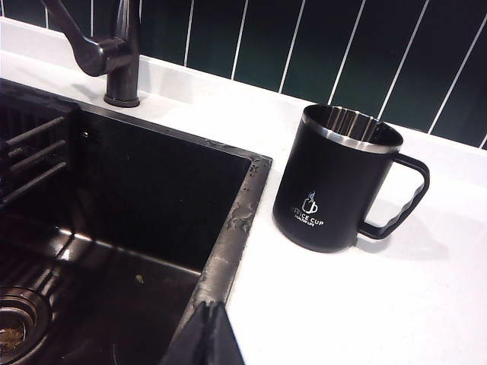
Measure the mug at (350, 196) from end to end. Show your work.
True size ≈ 12.4 cm
Edge pixels: (333, 251), (375, 119)
Size in pixels = sqrt((375 - 333)^2 + (251 - 119)^2) = 139 px
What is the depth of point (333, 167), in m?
0.27
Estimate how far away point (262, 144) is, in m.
0.49
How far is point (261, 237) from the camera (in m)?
0.31
